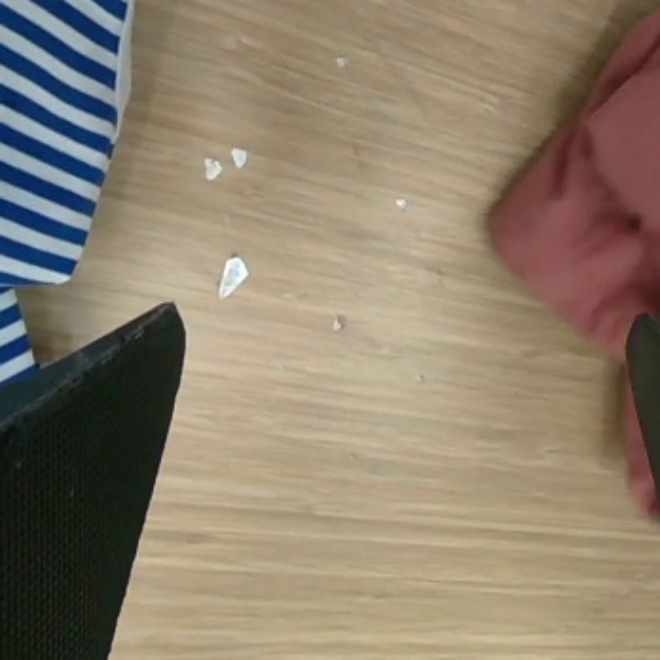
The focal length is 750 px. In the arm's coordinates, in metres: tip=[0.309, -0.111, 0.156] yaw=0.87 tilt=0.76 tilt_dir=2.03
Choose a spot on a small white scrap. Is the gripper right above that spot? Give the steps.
Small white scrap: pixel (234, 274)
Where the gripper would land: (277, 211)
Offset right in the image ~ -0.017 m
Offset up in the image ~ -0.023 m
Image right, in the arm's axes = (cos(yaw), sin(yaw)) = (cos(0.87), sin(0.87)) = (0.645, 0.764)
Image up, in the arm's axes = (-sin(yaw), cos(yaw)) = (-0.764, 0.645)
Move = offset right * image right + offset up * image up = -0.017 * (0.645, 0.764) + (-0.023) * (-0.764, 0.645) = (0.007, -0.028) m
Goal = tip + move = (0.309, -0.111) + (0.007, -0.028) = (0.316, -0.139) m
Distance to move = sqrt(0.007**2 + (-0.028)**2) = 0.029 m
Lined up (within 0.02 m)? 0.029 >= 0.02, so no
